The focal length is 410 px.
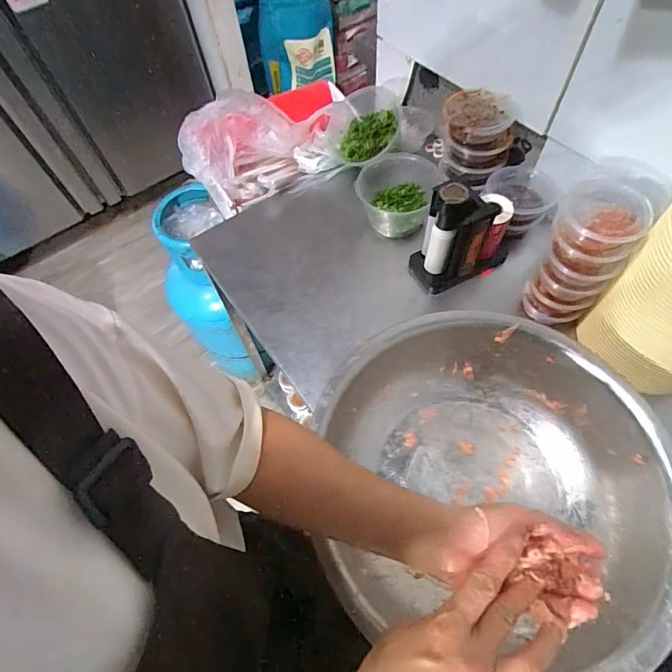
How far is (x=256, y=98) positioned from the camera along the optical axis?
0.747m

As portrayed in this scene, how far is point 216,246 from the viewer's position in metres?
0.745

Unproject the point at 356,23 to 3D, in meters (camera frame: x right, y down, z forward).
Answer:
(0.084, -1.295, 1.707)

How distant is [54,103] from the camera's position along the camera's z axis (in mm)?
1395

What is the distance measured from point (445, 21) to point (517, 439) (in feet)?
2.212

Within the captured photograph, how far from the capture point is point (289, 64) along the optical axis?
160.1cm

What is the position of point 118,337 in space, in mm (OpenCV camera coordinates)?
(-130, 1, 246)

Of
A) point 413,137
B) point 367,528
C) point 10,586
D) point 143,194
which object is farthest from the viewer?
point 143,194

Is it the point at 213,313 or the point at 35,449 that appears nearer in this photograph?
the point at 35,449

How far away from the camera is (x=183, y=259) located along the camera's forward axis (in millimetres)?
900

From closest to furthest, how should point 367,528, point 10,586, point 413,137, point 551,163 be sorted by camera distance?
point 10,586 < point 367,528 < point 551,163 < point 413,137

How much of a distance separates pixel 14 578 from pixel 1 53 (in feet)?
5.456

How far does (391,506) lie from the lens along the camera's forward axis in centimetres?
33.1

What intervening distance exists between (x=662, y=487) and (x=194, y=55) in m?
1.781

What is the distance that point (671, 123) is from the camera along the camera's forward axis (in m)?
0.502

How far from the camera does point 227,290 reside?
69.4 cm

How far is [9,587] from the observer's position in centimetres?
16.8

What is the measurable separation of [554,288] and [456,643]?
1.480 feet

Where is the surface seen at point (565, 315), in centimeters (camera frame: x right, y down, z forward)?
(32.7, -3.0, 58.7)

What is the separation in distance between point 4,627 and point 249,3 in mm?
1748

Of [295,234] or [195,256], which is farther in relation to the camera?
[195,256]

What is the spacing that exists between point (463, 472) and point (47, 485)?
46.1 centimetres

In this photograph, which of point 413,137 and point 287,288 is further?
point 413,137
